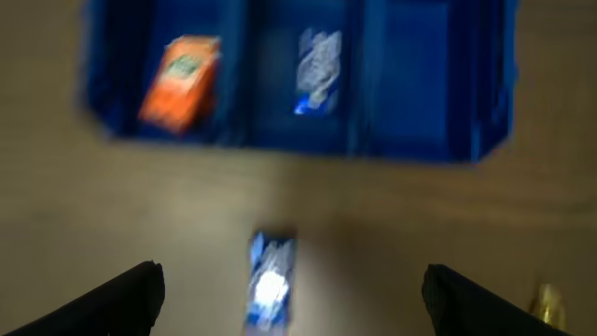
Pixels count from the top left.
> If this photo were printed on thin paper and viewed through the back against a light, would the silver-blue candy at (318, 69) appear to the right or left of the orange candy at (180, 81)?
left
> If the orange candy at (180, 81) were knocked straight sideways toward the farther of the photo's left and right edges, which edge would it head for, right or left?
right
